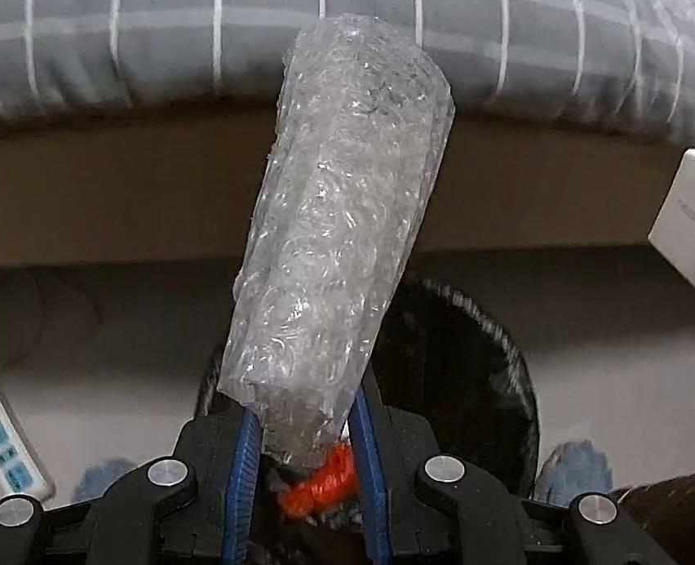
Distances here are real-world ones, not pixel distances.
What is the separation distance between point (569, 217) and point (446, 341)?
0.161 meters

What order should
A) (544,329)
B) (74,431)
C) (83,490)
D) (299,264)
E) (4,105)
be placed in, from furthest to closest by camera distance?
1. (544,329)
2. (74,431)
3. (83,490)
4. (4,105)
5. (299,264)

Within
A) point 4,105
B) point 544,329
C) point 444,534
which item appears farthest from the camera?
point 544,329

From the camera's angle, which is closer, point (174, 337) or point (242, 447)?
point (242, 447)

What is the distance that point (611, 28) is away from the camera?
23.9cm

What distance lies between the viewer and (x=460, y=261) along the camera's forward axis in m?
0.736

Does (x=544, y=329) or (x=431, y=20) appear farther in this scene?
(x=544, y=329)

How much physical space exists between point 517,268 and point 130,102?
25.83 inches

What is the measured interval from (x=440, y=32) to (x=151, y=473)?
0.228 m

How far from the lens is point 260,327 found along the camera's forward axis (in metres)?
0.105

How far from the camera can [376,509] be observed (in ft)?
0.240

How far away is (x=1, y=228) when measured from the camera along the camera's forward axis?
0.320m

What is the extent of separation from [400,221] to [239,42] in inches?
5.41

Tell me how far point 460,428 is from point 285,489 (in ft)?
0.725

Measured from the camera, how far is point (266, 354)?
10.2cm

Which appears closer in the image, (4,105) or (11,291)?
(4,105)

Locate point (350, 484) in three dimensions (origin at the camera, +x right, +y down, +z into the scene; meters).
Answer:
(0.006, 0.230, 0.539)

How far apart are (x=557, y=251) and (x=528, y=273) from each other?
0.260 feet

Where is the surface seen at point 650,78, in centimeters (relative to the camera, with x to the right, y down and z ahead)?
(19.6, -12.5, 25.8)

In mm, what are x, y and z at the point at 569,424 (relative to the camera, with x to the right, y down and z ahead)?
(329, 210, 666)

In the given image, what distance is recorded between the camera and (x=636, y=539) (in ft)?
0.191

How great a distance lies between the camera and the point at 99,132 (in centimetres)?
25.5

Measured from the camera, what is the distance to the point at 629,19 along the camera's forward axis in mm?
243
